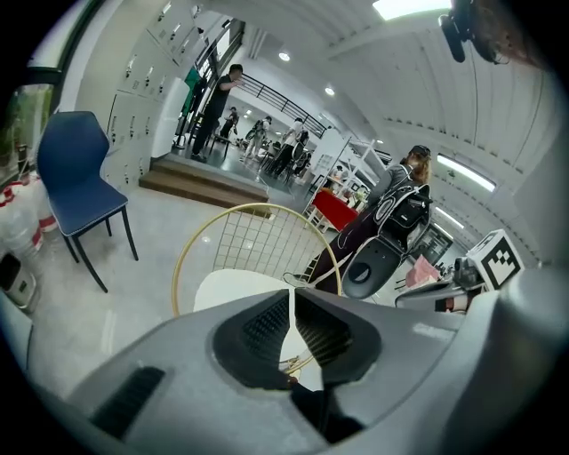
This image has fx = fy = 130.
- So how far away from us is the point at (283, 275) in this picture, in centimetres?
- 119 centimetres.
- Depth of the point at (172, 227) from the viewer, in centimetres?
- 96 centimetres.
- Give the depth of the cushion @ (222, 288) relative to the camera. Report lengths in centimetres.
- 37 centimetres.
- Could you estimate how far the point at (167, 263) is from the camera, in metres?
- 0.72 metres.
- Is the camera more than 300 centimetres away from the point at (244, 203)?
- No.
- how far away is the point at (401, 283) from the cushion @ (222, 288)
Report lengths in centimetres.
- 376 centimetres.
